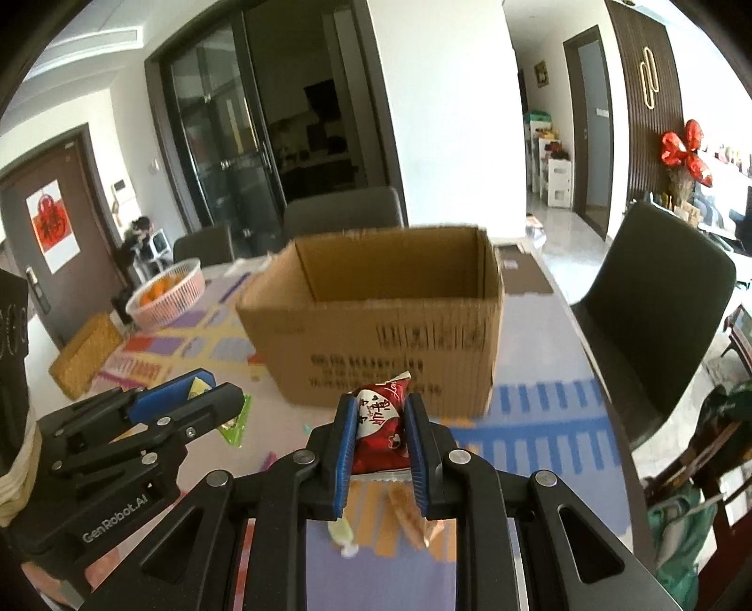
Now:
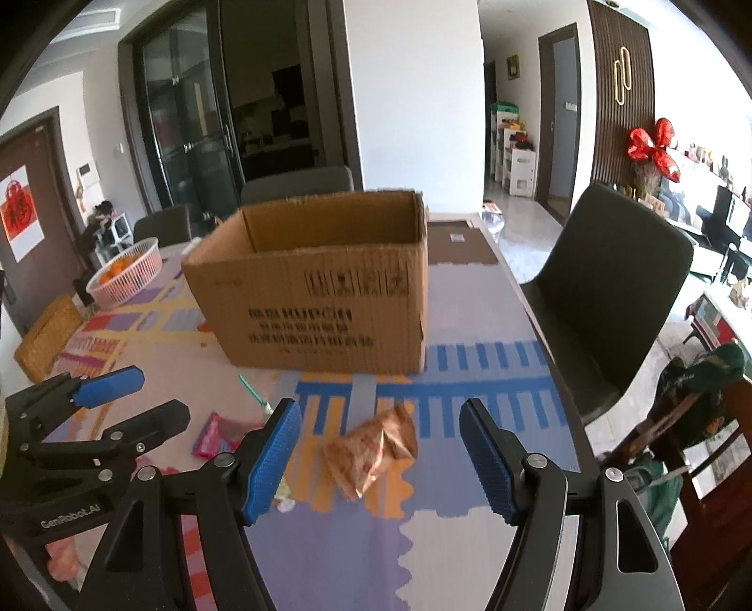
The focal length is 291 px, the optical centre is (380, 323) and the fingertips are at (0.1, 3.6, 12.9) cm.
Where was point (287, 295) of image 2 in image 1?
[355, 345]
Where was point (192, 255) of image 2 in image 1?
[246, 294]
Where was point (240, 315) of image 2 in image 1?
[302, 360]
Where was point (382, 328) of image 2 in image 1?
[453, 378]
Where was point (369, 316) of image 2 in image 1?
[441, 367]
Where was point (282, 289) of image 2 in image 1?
[350, 339]
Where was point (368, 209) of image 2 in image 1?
[432, 249]
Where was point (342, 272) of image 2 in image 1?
[418, 326]
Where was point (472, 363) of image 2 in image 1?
[533, 404]
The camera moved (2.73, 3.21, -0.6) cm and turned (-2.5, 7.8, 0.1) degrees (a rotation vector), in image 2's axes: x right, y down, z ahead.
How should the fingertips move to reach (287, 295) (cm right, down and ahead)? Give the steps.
In image 1: (355, 345)
Lens distortion: small
Without the rotation = (355, 345) rotated by (2.5, -7.8, -0.1) degrees = (314, 333)
Parallax in y = 333 - 295 = 38 px
Pixels from centre = 333 - 323 = 10 px
Depth = (focal length * move down - pixels from centre * move ahead) / parallax = (291 * 3.21 - 10 * (-0.6)) / 38 = (934.11 - (-6)) / 38 = 940.11 / 38 = 24.7 cm
Right of the camera: about -8.2 cm
Down from the camera: about -2.5 cm
Offset = (right, down, depth) - fingertips = (-8.2, -2.5, 24.7) - (0.1, 3.6, 12.9) = (-8.3, -6.1, 11.8) cm
Would the fingertips close on that exact spot? no
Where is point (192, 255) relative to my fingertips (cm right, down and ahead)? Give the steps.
In image 1: (246, 294)
Lens distortion: too large to triangulate
Estimated depth: about 24.4 cm
Right of the camera: about -19.0 cm
Down from the camera: about -6.9 cm
Offset = (right, down, depth) - fingertips = (-19.0, -6.9, 24.4) - (0.1, 3.6, 12.9) = (-19.1, -10.5, 11.5) cm
Would the fingertips close on that exact spot? no
